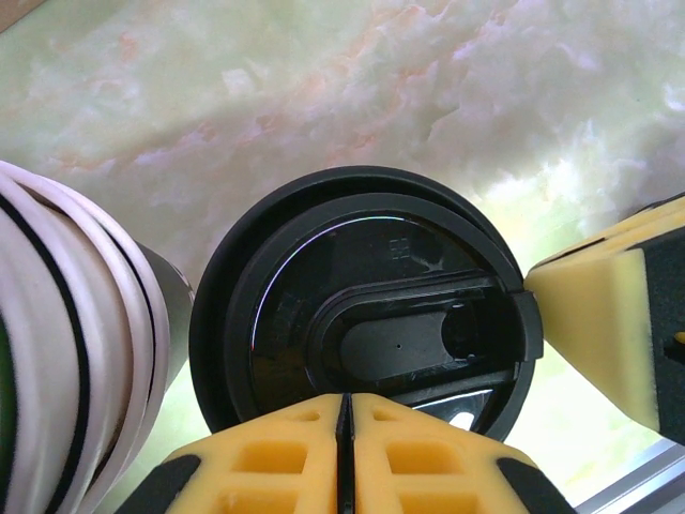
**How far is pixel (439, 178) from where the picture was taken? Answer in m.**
approximately 0.23 m

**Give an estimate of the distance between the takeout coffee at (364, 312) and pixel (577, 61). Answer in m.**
approximately 0.24 m

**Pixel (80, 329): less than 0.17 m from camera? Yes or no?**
yes

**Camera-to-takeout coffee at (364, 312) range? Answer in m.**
approximately 0.09 m

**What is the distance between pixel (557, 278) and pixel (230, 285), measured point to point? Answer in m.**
approximately 0.08 m

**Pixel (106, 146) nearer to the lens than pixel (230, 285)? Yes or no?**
no

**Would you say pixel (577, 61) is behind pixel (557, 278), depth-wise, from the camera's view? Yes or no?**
yes

